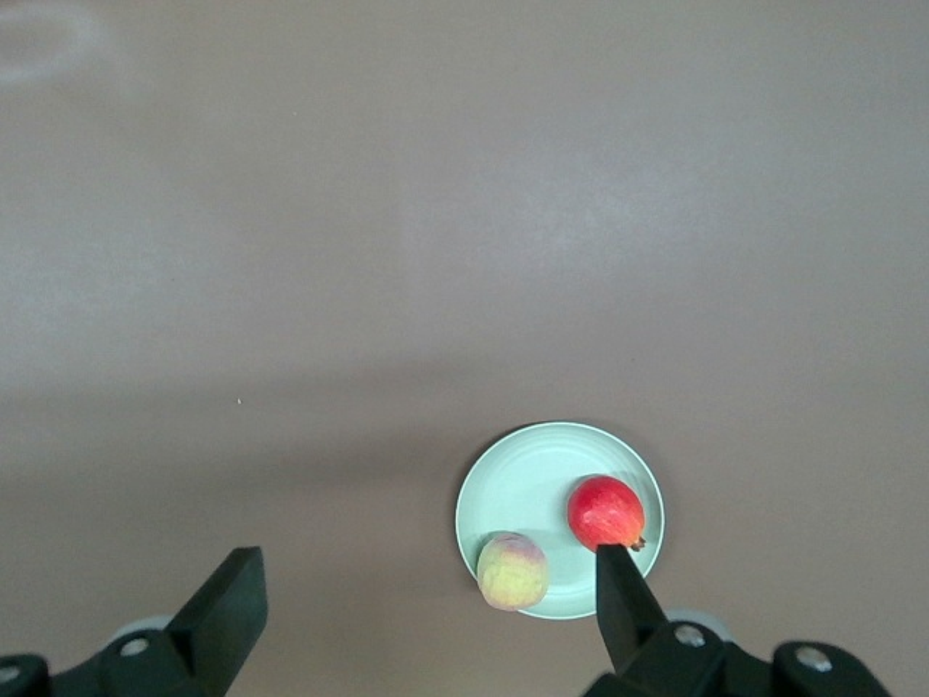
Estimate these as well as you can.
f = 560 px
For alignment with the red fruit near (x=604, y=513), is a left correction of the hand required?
No
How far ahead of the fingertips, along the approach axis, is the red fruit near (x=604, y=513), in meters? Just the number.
0.381
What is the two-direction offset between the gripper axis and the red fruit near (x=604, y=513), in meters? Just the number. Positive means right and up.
(0.151, -0.148)
